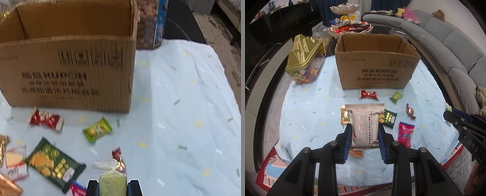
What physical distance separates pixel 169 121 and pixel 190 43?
266mm

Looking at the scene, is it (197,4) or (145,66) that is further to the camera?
(197,4)

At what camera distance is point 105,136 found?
0.995ft

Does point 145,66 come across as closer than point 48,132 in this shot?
No

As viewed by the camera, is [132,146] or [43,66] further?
[132,146]

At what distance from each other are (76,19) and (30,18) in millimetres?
96

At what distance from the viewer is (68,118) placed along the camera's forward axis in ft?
1.069

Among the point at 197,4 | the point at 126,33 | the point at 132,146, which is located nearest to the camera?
the point at 132,146

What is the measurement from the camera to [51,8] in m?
0.328

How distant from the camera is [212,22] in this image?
1442 mm

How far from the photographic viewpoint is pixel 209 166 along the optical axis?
0.880 feet

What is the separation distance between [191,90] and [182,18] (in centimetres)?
34.5

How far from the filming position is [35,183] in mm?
249

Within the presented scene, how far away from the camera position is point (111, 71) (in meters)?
0.255

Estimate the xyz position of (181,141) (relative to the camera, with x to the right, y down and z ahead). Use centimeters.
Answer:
(9.9, 6.7, 29.7)

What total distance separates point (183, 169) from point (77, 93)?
0.199 metres

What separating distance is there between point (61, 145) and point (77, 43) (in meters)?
0.163

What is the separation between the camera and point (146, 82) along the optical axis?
1.252ft

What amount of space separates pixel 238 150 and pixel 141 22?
31.8cm

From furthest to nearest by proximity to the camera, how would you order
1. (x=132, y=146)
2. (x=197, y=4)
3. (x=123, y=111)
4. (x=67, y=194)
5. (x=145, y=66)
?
(x=197, y=4) → (x=145, y=66) → (x=123, y=111) → (x=132, y=146) → (x=67, y=194)

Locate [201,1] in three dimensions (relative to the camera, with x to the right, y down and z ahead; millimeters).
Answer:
(696, -868, 1444)

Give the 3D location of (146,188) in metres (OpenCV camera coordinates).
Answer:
(0.038, 0.125, 0.250)

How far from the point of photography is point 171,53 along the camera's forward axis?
0.444 meters
